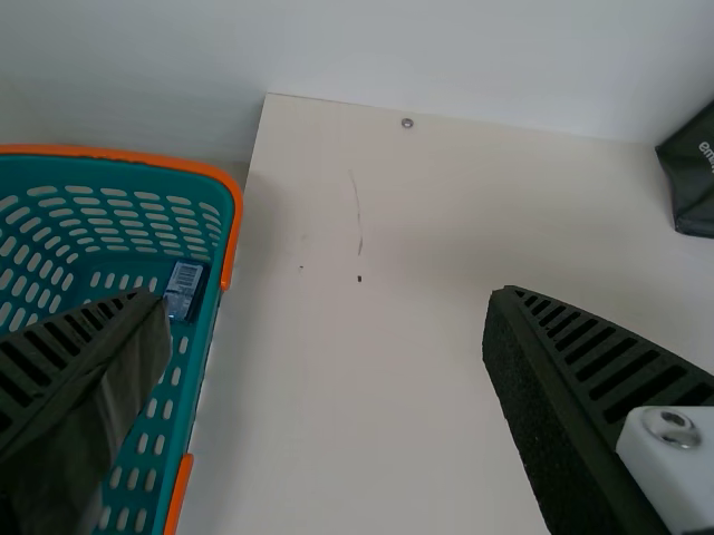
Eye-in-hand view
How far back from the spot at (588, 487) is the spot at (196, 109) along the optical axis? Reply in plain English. Depth difference is 486 millimetres.
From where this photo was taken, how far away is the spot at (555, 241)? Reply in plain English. Maybe 468 millimetres.
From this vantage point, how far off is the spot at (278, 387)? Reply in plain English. 376 millimetres from the camera.
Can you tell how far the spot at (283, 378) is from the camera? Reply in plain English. It's about 380 millimetres away.
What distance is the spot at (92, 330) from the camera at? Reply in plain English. Somewhere near 93 millimetres.
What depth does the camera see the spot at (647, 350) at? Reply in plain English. 81 millimetres or so.
